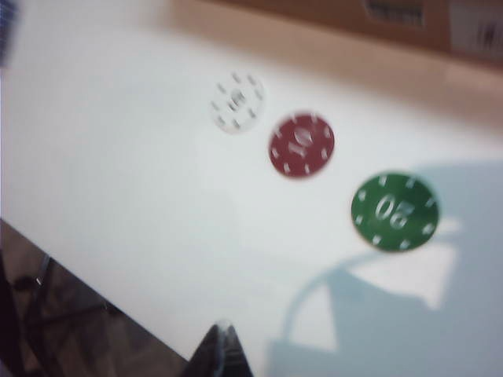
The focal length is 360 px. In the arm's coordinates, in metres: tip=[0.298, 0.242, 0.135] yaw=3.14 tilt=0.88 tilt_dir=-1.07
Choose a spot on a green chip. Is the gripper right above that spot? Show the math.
Green chip: pixel (394, 206)
Spot straight below the gripper: (341, 295)
Offset right in the picture ≈ 0.028 m
Offset up in the picture ≈ 0.043 m
Picture right, in the arm's axes = (cos(yaw), sin(yaw)) = (cos(3.14), sin(3.14)) = (-1.000, 0.002)
Picture up, in the arm's axes = (-sin(yaw), cos(yaw)) = (-0.002, -1.000)
Move = offset right * picture right + offset up * picture up = 0.028 * (-1.000, 0.002) + 0.043 * (-0.002, -1.000) = (-0.028, -0.043) m
New position = tip + move = (0.298, 0.242) + (-0.028, -0.043) = (0.270, 0.199) m
Distance to move = sqrt((-0.028)^2 + (-0.043)^2) = 0.051 m
Lined up (within 0.02 m)? 0.051 >= 0.02, so no
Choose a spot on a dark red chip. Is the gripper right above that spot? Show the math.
Dark red chip: pixel (301, 148)
Spot straight below the gripper: (341, 295)
Offset right in the picture ≈ -0.019 m
Offset up in the picture ≈ 0.079 m
Picture right, in the arm's axes = (cos(yaw), sin(yaw)) = (cos(3.14), sin(3.14)) = (-1.000, 0.002)
Picture up, in the arm's axes = (-sin(yaw), cos(yaw)) = (-0.002, -1.000)
Move = offset right * picture right + offset up * picture up = -0.019 * (-1.000, 0.002) + 0.079 * (-0.002, -1.000) = (0.019, -0.079) m
New position = tip + move = (0.298, 0.242) + (0.019, -0.079) = (0.317, 0.163) m
Distance to move = sqrt(0.019^2 + (-0.079)^2) = 0.081 m
Lined up (within 0.02 m)? 0.081 >= 0.02, so no
